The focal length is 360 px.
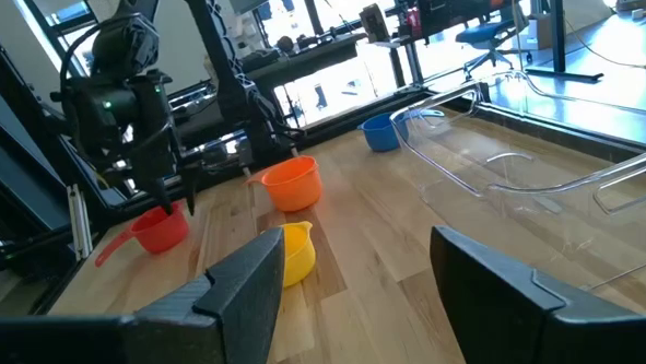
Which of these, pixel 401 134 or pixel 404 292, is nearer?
pixel 404 292

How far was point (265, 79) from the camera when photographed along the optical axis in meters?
1.097

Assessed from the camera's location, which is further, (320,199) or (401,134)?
(401,134)

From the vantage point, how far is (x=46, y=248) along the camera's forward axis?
1.908 meters

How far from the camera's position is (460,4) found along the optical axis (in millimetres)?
2347

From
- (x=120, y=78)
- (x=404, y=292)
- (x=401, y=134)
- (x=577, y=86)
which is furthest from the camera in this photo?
(x=577, y=86)

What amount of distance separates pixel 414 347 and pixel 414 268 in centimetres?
8.7

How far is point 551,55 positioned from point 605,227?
362.3cm

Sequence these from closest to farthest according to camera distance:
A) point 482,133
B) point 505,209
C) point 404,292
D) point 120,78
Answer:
point 404,292 → point 505,209 → point 120,78 → point 482,133

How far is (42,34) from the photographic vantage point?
10.216 feet

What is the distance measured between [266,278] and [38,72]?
406.1cm

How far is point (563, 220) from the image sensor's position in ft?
1.082

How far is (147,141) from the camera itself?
18.07 inches

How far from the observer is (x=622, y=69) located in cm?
251.0

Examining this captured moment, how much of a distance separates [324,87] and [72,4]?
234.8 centimetres

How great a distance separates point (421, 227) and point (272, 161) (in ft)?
1.403

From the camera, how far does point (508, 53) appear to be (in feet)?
11.133

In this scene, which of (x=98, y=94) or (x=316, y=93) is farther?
(x=316, y=93)

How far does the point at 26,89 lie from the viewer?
62.6 centimetres

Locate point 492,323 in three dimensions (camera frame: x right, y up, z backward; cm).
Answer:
(3.6, -3.0, -7.4)

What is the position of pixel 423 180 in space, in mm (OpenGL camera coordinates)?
(138, 2, -484)

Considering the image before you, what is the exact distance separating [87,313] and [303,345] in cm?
33.7

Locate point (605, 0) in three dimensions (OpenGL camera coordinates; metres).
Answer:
(2.725, 1.755, -3.355)
